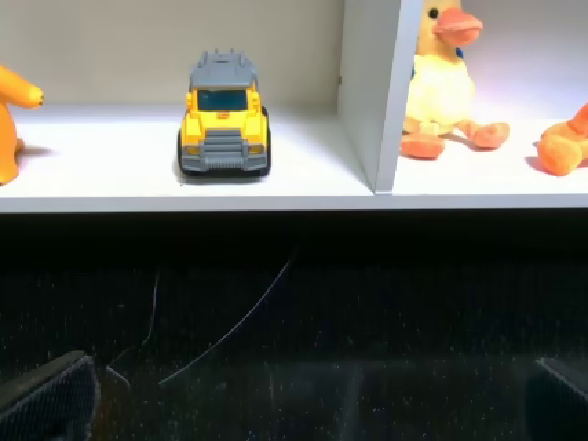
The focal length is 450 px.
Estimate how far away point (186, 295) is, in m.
0.36
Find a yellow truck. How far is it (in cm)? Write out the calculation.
Pixel: (223, 145)
Edges: (186, 113), (266, 113)
Size in the image = 266 - 186 = 80 px
True size ≈ 5.1 cm
Distance = focal length * true size / size in the image = 450 * 5.1 / 80 = 28.7 cm
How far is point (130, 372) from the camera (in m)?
0.29
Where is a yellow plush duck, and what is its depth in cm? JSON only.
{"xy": [439, 88], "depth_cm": 33.6}
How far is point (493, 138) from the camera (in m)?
0.34
